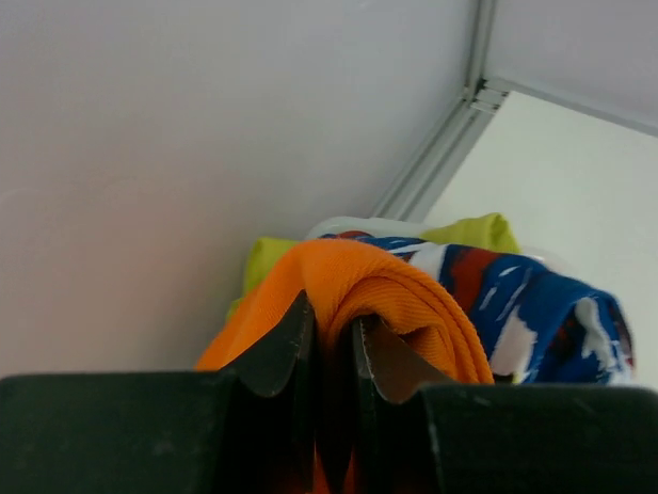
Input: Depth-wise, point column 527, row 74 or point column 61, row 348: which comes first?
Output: Point column 61, row 348.
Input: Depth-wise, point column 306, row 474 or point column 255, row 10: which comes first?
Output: Point column 306, row 474.
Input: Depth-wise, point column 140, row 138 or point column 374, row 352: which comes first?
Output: Point column 374, row 352.
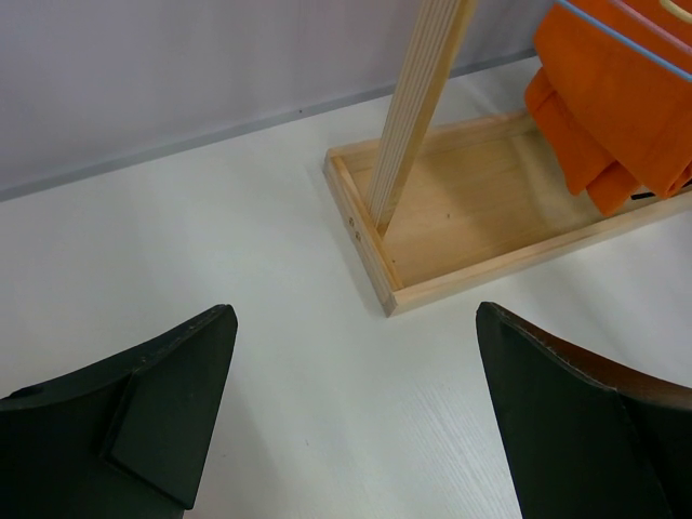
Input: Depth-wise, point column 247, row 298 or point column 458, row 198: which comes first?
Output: Point column 247, row 298.
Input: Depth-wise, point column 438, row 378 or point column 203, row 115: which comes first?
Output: Point column 438, row 378.
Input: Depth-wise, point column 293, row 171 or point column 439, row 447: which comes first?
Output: Point column 439, row 447.
